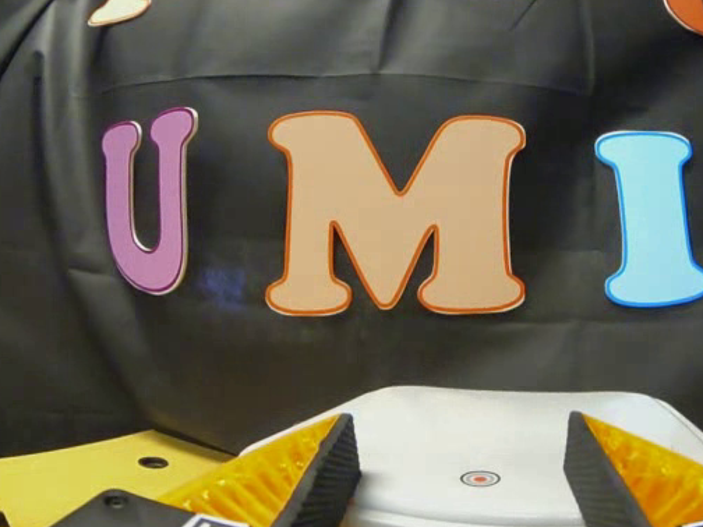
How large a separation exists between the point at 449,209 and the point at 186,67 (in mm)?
512

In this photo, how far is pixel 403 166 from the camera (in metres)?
0.57

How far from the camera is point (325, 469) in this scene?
122 millimetres

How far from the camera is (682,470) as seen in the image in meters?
0.09

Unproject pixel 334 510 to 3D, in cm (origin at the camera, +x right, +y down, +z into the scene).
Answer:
(-1.1, 8.6, 11.8)

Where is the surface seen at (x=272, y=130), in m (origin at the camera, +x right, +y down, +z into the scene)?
(-0.117, -0.204, 0.589)

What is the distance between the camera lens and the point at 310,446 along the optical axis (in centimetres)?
13.6

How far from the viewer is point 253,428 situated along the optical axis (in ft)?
2.25

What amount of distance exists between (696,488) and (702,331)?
0.57 metres

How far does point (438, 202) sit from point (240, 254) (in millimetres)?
294

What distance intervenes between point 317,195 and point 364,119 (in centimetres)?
13.4

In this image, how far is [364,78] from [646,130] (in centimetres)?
43.5

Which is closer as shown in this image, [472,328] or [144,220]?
[472,328]

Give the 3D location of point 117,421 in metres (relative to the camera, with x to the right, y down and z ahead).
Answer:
(-0.506, 0.367, 0.779)

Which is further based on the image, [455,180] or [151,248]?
[151,248]

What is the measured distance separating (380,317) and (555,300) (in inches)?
9.66

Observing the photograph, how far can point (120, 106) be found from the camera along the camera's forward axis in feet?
2.20

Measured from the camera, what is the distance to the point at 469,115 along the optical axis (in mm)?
556

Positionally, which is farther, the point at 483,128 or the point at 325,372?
the point at 325,372

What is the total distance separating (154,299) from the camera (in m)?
0.68

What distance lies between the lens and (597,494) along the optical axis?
3.86 inches
